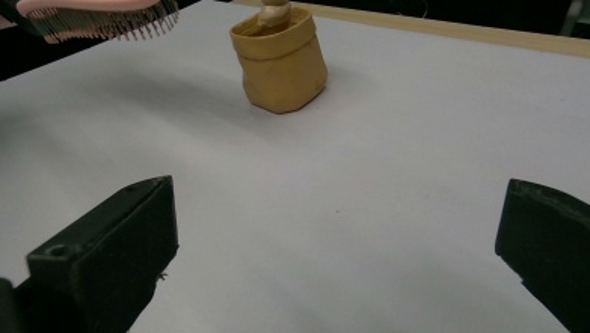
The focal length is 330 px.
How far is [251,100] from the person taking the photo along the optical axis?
32.7 centimetres

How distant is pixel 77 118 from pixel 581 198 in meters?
0.468

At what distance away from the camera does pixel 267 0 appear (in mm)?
297

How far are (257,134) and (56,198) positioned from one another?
17.7 cm

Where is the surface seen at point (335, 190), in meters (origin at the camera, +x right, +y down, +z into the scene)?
(0.030, 0.017, 0.236)

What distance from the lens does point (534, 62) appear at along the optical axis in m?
0.316

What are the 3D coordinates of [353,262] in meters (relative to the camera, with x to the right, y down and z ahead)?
(0.035, 0.057, 0.193)

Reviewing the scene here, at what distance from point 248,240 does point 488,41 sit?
0.392m

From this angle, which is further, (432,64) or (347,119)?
(432,64)

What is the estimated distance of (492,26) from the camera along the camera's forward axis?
4.224ft

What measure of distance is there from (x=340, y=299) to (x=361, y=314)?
0.014 m

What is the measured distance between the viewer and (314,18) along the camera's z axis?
19.42 inches

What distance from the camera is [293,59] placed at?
283 mm

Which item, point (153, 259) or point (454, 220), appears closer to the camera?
point (153, 259)

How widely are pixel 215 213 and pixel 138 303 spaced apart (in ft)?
0.555

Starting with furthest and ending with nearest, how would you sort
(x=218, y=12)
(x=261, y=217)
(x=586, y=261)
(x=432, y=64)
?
(x=218, y=12) > (x=432, y=64) > (x=261, y=217) > (x=586, y=261)

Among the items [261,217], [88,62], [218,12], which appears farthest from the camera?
[218,12]

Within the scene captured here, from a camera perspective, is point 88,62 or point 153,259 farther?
point 88,62

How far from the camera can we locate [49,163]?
0.319 m

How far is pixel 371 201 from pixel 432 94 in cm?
14.3

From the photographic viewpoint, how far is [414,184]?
22.8 centimetres

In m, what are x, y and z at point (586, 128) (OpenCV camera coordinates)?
(0.221, -0.029, 0.241)

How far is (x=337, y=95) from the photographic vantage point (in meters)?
0.326
